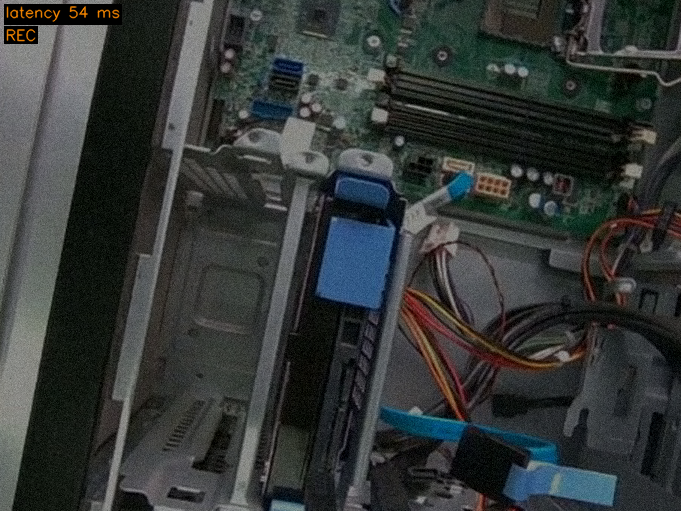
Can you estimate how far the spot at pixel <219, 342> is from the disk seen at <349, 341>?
16.1 cm
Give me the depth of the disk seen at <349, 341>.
19.3 cm
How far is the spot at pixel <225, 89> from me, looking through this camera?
32.2 cm
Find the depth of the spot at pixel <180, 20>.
17.0 cm
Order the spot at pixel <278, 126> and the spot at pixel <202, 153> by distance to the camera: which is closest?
the spot at pixel <202, 153>
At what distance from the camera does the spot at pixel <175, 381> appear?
33.2 cm
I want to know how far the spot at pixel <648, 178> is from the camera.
34.0 cm
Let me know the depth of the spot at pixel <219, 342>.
33.5 cm
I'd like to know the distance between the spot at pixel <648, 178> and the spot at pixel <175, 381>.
29.2 cm
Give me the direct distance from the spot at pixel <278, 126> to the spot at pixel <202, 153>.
13.9 cm
